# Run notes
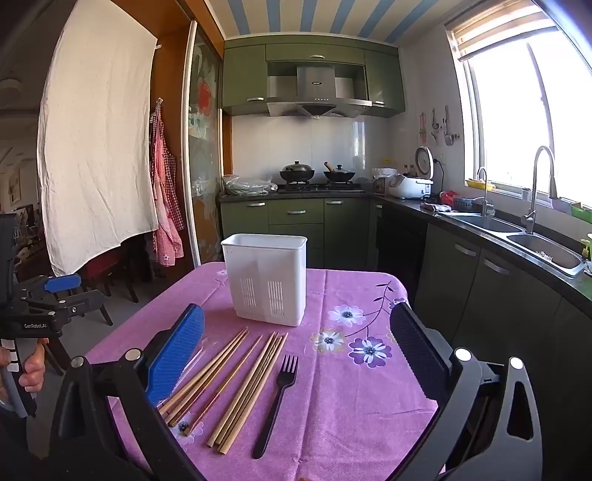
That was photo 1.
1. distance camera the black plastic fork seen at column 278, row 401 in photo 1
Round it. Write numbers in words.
Twenty-five centimetres.
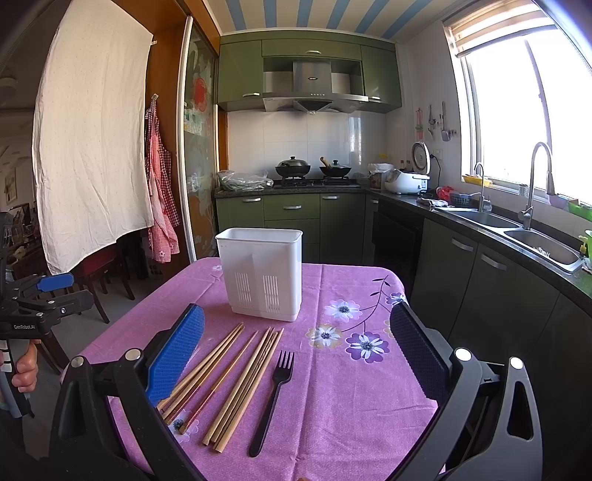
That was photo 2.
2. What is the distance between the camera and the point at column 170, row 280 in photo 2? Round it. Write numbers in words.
Fifty-five centimetres.
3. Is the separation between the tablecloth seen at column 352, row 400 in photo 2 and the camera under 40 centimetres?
Yes.
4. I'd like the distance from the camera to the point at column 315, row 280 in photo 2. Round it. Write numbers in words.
Fifty-five centimetres.
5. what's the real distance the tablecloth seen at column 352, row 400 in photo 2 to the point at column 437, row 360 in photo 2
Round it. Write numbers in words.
Twenty-four centimetres.
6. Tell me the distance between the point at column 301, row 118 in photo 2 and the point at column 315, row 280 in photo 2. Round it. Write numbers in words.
Two hundred eleven centimetres.
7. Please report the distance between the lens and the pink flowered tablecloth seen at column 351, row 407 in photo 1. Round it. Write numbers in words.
Twenty-three centimetres.
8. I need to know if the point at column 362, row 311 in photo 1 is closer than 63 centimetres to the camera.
Yes.
